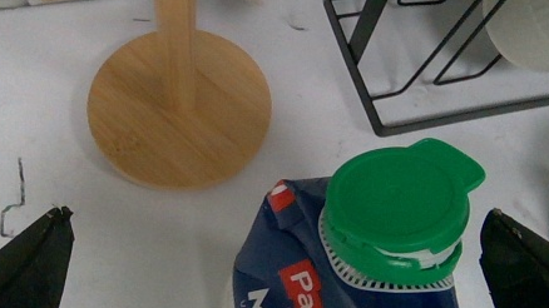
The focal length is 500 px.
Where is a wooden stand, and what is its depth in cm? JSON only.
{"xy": [178, 100], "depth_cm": 32.2}
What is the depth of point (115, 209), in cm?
31.8
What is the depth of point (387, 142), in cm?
35.1
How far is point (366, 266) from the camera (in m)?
0.104
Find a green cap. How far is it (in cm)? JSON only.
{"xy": [395, 200], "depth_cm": 10.8}
